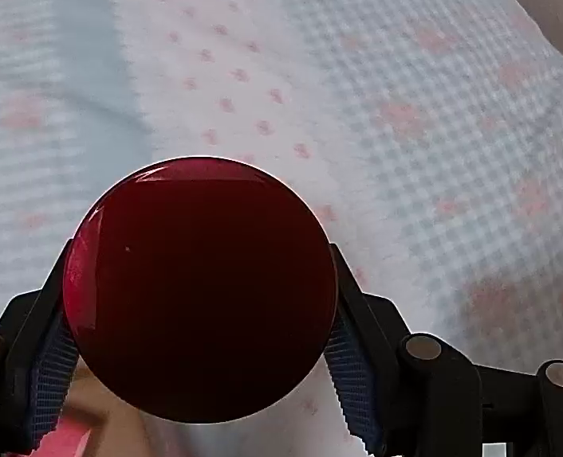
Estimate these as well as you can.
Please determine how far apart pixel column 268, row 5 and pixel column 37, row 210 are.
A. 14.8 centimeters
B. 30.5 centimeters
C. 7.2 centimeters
B.
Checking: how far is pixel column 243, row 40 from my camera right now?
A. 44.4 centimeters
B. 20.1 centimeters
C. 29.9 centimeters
A.
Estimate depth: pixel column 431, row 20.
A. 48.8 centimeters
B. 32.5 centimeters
A.
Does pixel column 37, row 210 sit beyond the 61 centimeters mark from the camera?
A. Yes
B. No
B.
